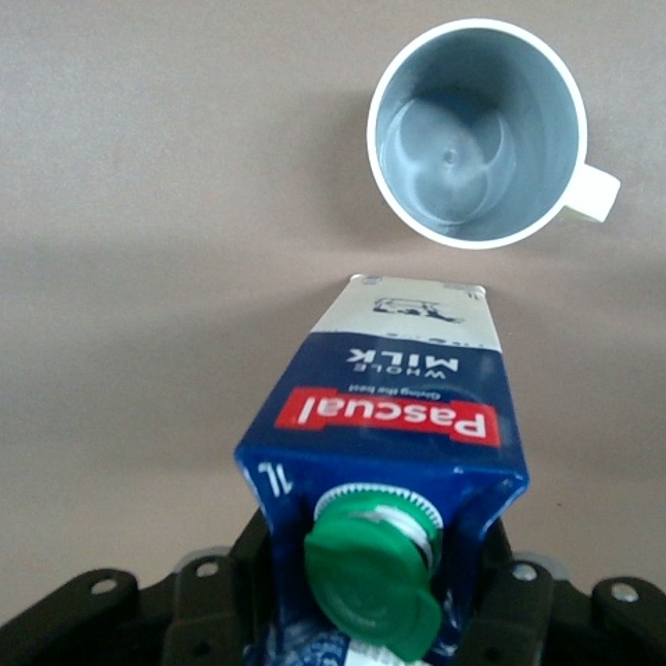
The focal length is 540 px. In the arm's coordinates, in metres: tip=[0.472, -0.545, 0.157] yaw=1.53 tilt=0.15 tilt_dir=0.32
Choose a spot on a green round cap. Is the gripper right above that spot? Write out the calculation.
Green round cap: pixel (368, 565)
Where the gripper would land: (379, 542)
Error right in the picture ≈ -0.001 m
Error up in the picture ≈ 0.027 m, after correcting for the viewing angle (in raw pixels, the point is below the landing spot)
Picture right, in the arm's axes = (cos(yaw), sin(yaw)) = (cos(1.53), sin(1.53)) = (0.041, 0.999)
Picture up, in the arm's axes = (-sin(yaw), cos(yaw)) = (-0.999, 0.041)
Move = error right × picture right + error up × picture up = -0.001 × (0.041, 0.999) + 0.027 × (-0.999, 0.041) = (-0.027, 0.000) m
New position = tip + move = (0.472, -0.545) + (-0.027, 0.000) = (0.445, -0.545) m
Length of the move = √((-0.027)² + 0.000²) = 0.027 m
Lined up (within 0.02 m)? 0.027 ≥ 0.02, so no
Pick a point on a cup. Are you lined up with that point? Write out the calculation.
Cup: pixel (479, 128)
Where the gripper would land: (379, 542)
Error right in the picture ≈ 0.055 m
Error up in the picture ≈ 0.142 m
Picture right, in the arm's axes = (cos(yaw), sin(yaw)) = (cos(1.53), sin(1.53)) = (0.041, 0.999)
Picture up, in the arm's axes = (-sin(yaw), cos(yaw)) = (-0.999, 0.041)
Move = error right × picture right + error up × picture up = 0.055 × (0.041, 0.999) + 0.142 × (-0.999, 0.041) = (-0.140, 0.061) m
New position = tip + move = (0.472, -0.545) + (-0.140, 0.061) = (0.332, -0.484) m
Length of the move = √((-0.140)² + 0.061²) = 0.153 m
Lined up (within 0.02 m)? 0.153 ≥ 0.02, so no
